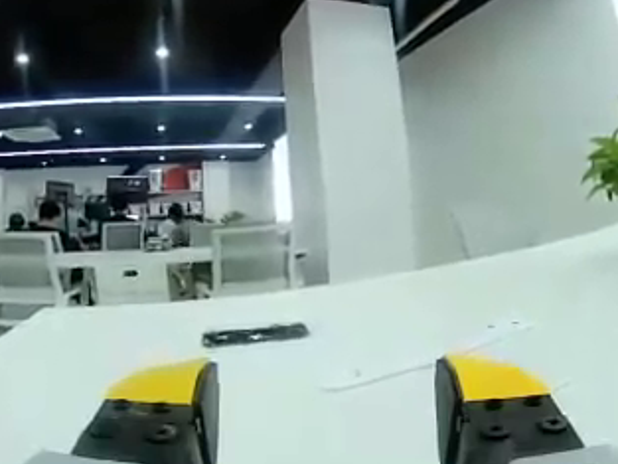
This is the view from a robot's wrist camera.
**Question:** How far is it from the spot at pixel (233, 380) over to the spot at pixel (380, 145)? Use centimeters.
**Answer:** 261 centimeters

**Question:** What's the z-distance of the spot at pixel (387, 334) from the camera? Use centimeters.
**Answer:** 55 centimeters

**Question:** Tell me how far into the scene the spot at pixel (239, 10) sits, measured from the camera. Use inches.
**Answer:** 122 inches

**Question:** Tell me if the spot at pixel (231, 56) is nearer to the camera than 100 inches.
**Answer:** no

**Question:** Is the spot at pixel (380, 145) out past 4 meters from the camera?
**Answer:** no

